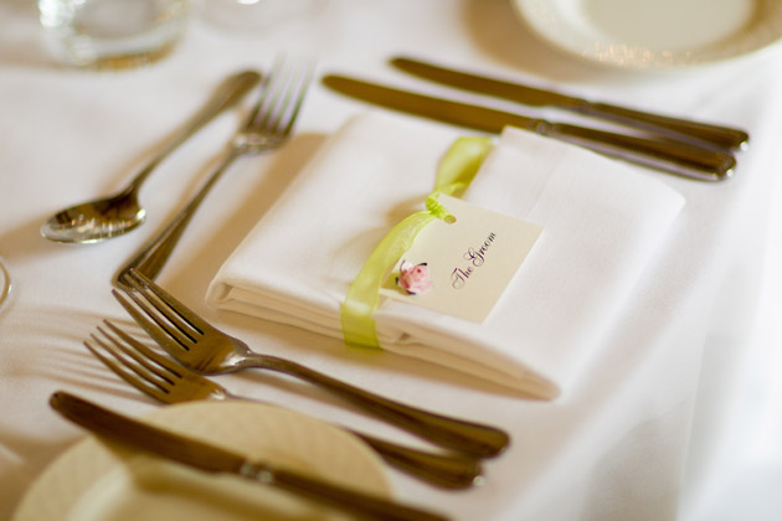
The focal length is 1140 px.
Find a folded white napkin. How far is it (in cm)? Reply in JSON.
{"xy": [513, 184], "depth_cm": 57.4}
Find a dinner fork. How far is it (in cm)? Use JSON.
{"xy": [200, 387], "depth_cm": 51.5}
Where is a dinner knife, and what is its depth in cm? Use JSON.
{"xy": [560, 130], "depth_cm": 63.8}
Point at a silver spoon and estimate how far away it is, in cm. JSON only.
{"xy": [125, 200], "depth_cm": 62.8}
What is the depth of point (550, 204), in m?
0.56
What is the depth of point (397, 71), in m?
0.71
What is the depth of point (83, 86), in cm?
72.0
